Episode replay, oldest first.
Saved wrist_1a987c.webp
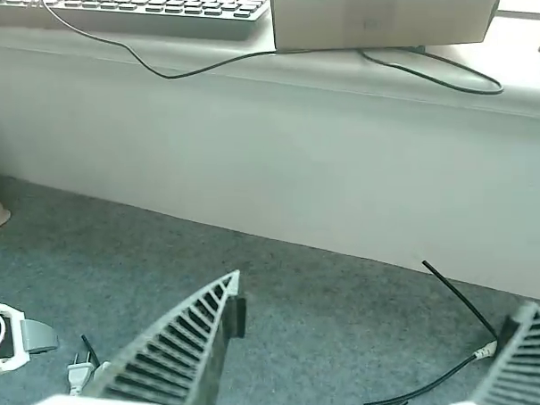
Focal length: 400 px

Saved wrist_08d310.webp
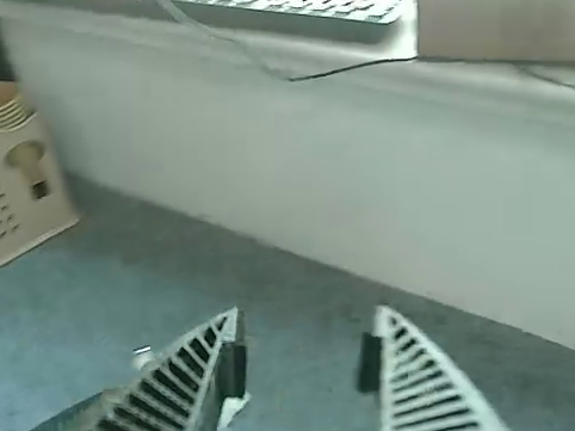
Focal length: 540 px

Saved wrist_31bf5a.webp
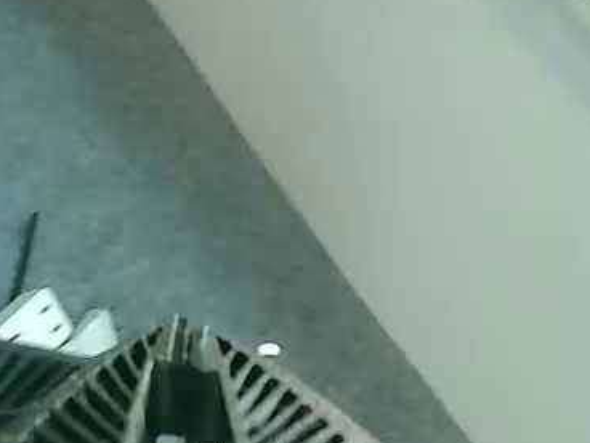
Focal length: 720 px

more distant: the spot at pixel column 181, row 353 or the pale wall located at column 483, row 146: The pale wall located at column 483, row 146
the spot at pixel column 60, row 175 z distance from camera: 435 mm
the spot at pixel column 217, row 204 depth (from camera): 497 mm
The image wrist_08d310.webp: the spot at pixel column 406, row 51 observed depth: 426 mm
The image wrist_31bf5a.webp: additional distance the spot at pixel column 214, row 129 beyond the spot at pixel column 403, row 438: 75 mm
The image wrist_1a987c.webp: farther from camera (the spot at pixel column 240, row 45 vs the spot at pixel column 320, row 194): The spot at pixel column 320, row 194
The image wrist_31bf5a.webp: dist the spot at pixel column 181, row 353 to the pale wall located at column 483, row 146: 344 mm
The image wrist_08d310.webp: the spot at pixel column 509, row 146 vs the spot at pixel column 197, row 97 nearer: The spot at pixel column 509, row 146
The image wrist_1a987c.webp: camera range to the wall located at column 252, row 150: 478 mm
